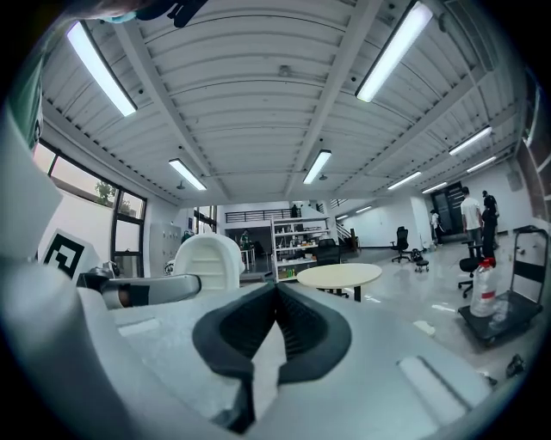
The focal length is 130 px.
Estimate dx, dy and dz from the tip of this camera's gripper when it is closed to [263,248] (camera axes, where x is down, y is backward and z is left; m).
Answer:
(1.197, -5.244, 0.610)

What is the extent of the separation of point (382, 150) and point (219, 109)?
3.254 metres

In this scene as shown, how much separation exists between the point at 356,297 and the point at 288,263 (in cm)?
238.9

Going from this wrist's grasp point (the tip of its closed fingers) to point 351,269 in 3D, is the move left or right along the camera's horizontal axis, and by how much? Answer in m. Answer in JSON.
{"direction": "right", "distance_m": 0.928}

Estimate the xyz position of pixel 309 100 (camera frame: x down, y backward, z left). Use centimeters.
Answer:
(-153.6, -130.6, -40.1)

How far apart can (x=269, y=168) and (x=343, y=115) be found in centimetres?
183.2

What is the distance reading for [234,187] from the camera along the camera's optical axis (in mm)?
3650

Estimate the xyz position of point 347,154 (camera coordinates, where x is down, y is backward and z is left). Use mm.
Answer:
(-1427, -2470, -1507)

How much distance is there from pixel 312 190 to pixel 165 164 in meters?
4.254

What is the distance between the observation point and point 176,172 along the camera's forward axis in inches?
95.01

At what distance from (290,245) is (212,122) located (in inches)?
127.73

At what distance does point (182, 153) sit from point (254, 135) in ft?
4.520

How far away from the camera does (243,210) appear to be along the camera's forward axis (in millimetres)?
5474

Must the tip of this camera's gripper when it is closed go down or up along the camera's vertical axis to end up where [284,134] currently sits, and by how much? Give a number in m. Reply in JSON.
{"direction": "up", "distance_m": 1.446}

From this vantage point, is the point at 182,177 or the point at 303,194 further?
the point at 303,194

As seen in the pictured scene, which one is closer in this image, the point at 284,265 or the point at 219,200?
the point at 284,265

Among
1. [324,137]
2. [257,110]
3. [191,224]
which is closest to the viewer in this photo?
[257,110]

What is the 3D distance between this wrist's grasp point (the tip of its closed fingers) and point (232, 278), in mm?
74

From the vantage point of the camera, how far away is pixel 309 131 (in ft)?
5.775

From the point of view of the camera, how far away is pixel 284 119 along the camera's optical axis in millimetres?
1597

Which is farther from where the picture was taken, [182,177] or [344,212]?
[344,212]

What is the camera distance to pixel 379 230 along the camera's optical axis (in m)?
5.005

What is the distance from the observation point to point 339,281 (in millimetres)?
1081

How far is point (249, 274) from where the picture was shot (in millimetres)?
3854

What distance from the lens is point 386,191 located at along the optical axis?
4206 mm

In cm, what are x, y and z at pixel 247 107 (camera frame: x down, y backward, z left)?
(-144.8, -134.9, 40.2)

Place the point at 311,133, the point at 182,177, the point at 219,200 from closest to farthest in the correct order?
the point at 311,133 < the point at 182,177 < the point at 219,200
